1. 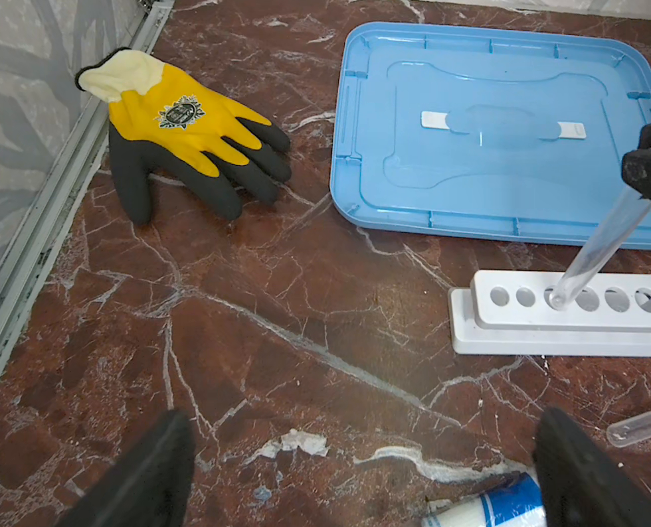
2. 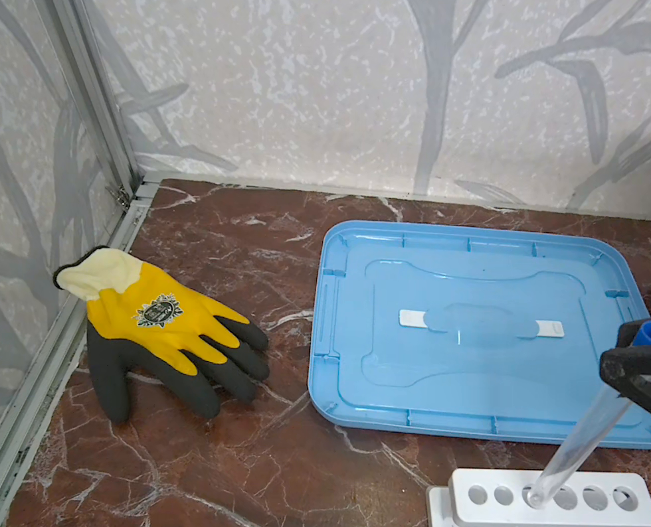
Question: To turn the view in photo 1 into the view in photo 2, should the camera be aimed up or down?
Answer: up

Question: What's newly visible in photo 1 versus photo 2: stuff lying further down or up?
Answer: down

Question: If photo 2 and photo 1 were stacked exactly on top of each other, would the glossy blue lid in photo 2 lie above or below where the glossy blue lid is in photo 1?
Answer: below

